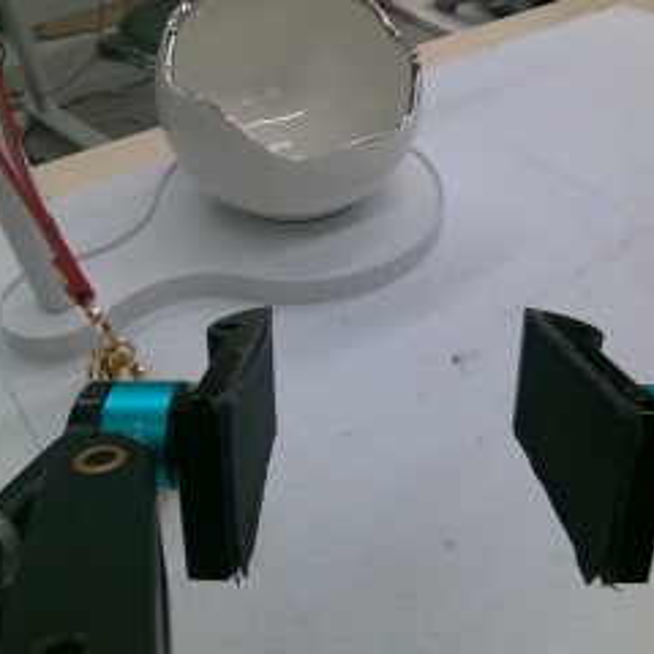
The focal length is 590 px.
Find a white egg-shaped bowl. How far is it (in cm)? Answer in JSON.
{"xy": [287, 74], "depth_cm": 34.9}
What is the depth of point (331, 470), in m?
0.233
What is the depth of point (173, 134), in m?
0.290
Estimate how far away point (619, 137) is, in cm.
42.4
